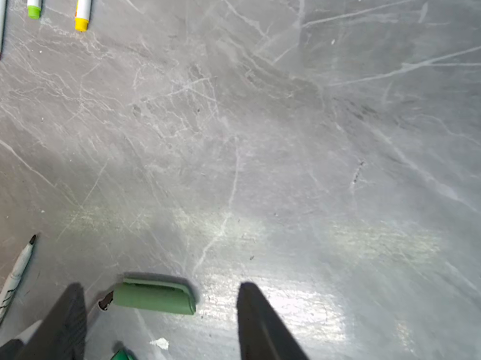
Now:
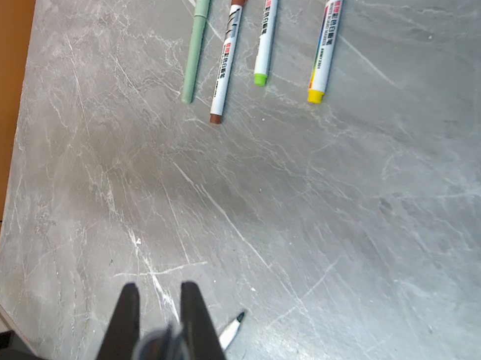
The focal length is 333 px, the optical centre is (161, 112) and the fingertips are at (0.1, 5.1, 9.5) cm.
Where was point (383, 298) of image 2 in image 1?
[138, 182]
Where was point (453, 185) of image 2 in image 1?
[176, 84]
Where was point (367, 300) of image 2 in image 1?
[128, 187]
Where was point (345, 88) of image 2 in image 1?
[104, 15]
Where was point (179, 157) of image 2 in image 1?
out of view
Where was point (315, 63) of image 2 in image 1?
out of view
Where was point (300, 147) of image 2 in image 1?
[73, 73]
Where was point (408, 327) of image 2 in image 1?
[153, 197]
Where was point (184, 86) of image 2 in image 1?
out of view
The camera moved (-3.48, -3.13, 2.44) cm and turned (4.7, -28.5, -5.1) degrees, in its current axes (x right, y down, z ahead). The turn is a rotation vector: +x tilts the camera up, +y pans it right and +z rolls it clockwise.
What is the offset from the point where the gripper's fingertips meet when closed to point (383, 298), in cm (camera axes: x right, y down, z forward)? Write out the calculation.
In image 1: (138, 182)
Lens distortion: small
Corrected for the turn = (138, 182) rotated by (-4.7, 28.5, 5.1) degrees = (306, 225)
Parallax in x = 306 - 383 = -77 px
Pixels from centre = 306 - 161 = 145 px
Depth = (focal length * move right - pixels from centre * move ahead) / parallax = (333 * (-3.48) - 145 * 2.44) / (-77) = (-1158.84 - 353.8) / (-77) = -1512.64 / (-77) = 19.6 cm
Right of the camera: about 13.1 cm
Down from the camera: about 10.2 cm
From the fingertips = (right, down, depth) - fingertips = (13.1, 10.2, 19.6) - (0.1, 5.1, 9.5) = (13.0, 5.1, 10.1) cm
Between the fingers? no
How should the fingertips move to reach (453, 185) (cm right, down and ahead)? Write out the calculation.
In image 1: (176, 84)
Lens distortion: small
Corrected for the turn = (176, 84) rotated by (-4.7, 28.5, 5.1) degrees = (363, 120)
Parallax in x = 363 - 453 = -90 px
Pixels from centre = 363 - 161 = 202 px
Depth = (focal length * move right - pixels from centre * move ahead) / parallax = (333 * (-3.48) - 202 * 2.44) / (-90) = (-1158.84 - 492.88) / (-90) = -1651.72 / (-90) = 18.4 cm
Right of the camera: about 16.2 cm
Down from the camera: about 3.8 cm
From the fingertips = (right, down, depth) - fingertips = (16.2, 3.8, 18.4) - (0.1, 5.1, 9.5) = (16.1, -1.3, 8.9) cm
Between the fingers? no
